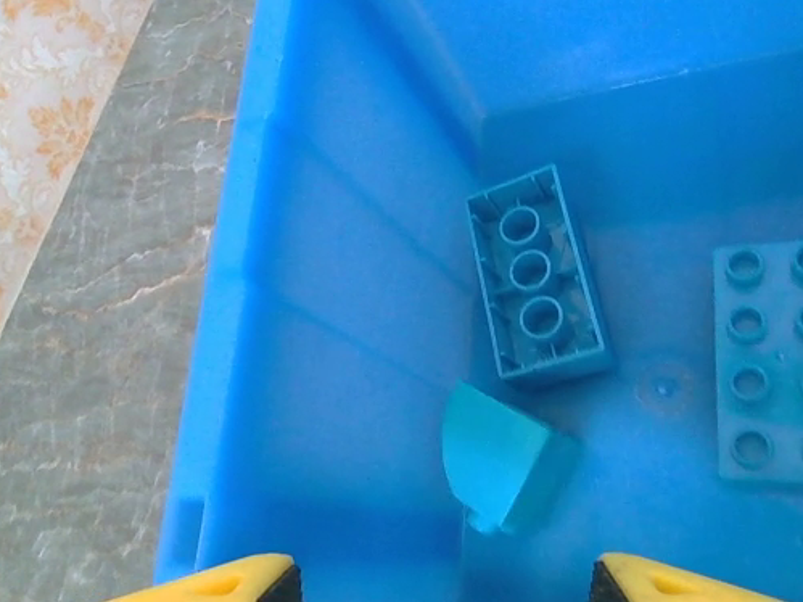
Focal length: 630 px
Q: gripper close to the studded brick at (787, 366): should it move right or left to line up?
A: right
Q: What horizontal direction, left or right, takes the studded brick at (787, 366) to the upturned brick at (535, 279) in this picture?
A: left
